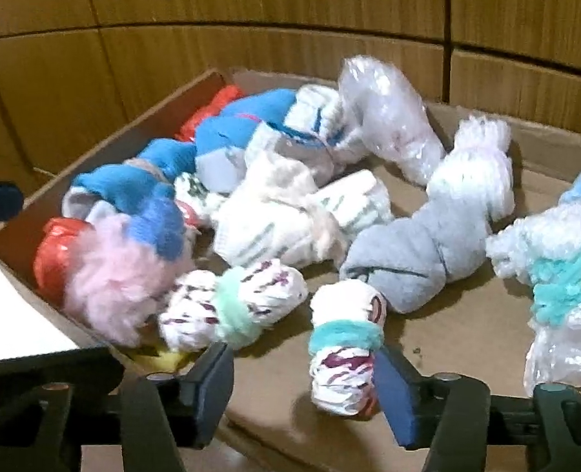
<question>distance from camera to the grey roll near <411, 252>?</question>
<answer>In camera coordinates, the grey roll near <411, 252> has a depth of 0.203 m.</answer>
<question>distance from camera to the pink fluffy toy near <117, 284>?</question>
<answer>In camera coordinates, the pink fluffy toy near <117, 284> has a depth of 0.201 m.</answer>
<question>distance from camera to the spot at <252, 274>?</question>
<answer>In camera coordinates, the spot at <252, 274> has a depth of 0.207 m.</answer>
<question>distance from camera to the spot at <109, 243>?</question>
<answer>In camera coordinates, the spot at <109, 243> has a depth of 0.211 m.</answer>
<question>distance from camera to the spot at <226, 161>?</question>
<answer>In camera coordinates, the spot at <226, 161> has a depth of 0.272 m.</answer>
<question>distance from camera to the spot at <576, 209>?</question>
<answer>In camera coordinates, the spot at <576, 209> has a depth of 0.169 m.</answer>
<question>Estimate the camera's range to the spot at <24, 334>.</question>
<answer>From where the picture was taken, the spot at <24, 334> is about 0.249 m away.</answer>
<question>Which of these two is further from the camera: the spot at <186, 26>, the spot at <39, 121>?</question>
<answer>In terms of distance to the camera, between the spot at <186, 26> and the spot at <39, 121> the larger belongs to the spot at <39, 121>.</answer>
